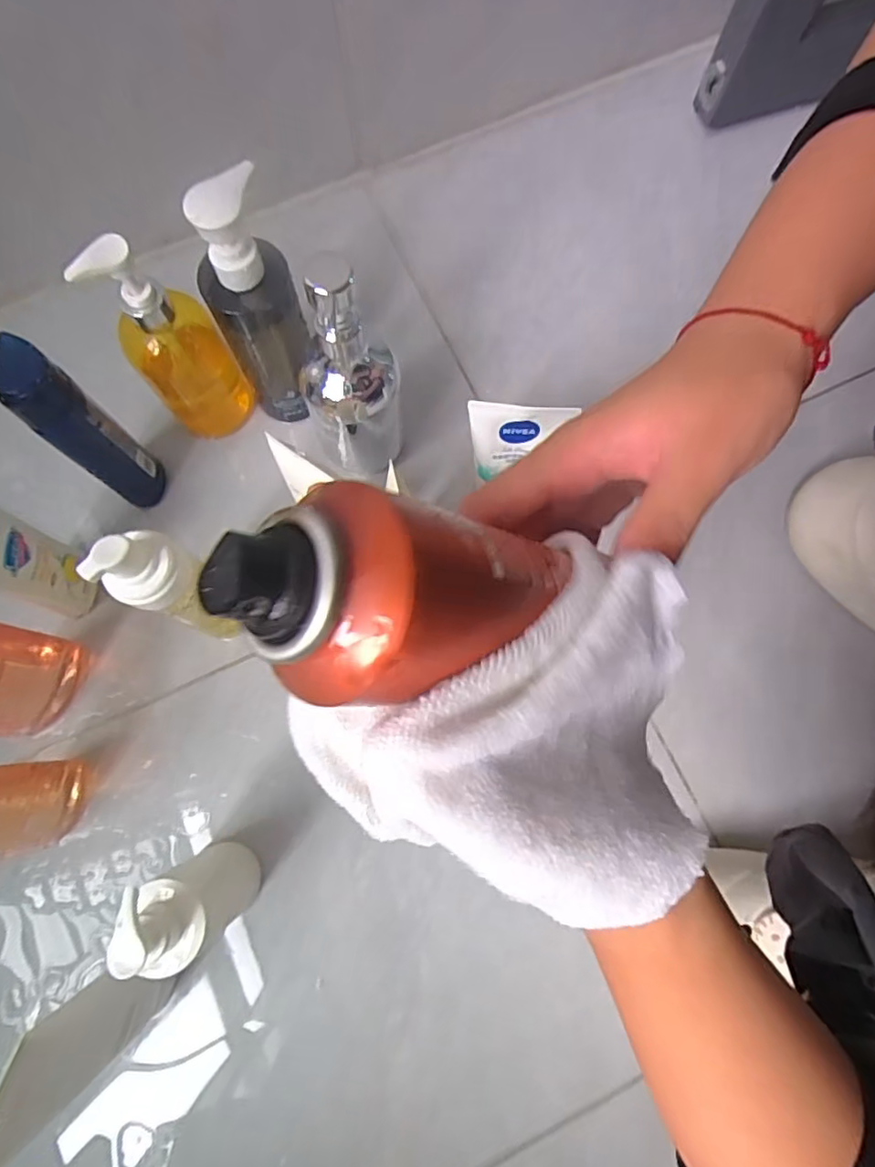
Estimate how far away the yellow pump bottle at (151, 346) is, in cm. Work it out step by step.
Edge pixels: (90, 243), (243, 426)
Physical size ≈ 17.9 cm
Size in the image = √((243 - 90)² + (426 - 243)²) = 239 px
Focal length ≈ 600 px
Distance = focal length × physical size / size in the image = 600 × 17.9 / 239 = 44.9 cm
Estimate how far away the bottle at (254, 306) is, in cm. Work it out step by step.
Edge pixels: (208, 178), (294, 421)
Physical size ≈ 18.9 cm
Size in the image = √((294 - 208)² + (421 - 178)²) = 258 px
Distance = focal length × physical size / size in the image = 600 × 18.9 / 258 = 44.0 cm
